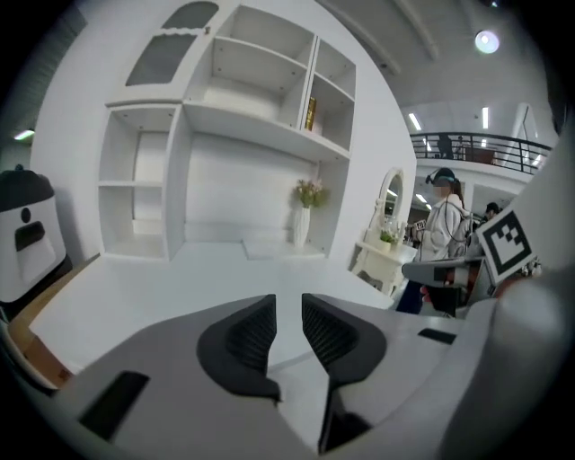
> The spot at pixel (319, 168) — depth (mm)? Digits only.
771
> Which is nearest the camera out of the spot at pixel (184, 209) and the spot at pixel (264, 227)?
spot at pixel (184, 209)
> What's the range from the camera to the spot at pixel (271, 110) (mm)? Digits only.
566
> Need to know the nearer one: the spot at pixel (241, 182) or the spot at pixel (405, 249).
spot at pixel (241, 182)
> How far does the spot at pixel (364, 214) lie from the point of view of this shot (mm)? Digits only.
1134
> Length of the straight line joining the spot at pixel (241, 182) and the spot at pixel (405, 249) (mm)? Digits only.
1765
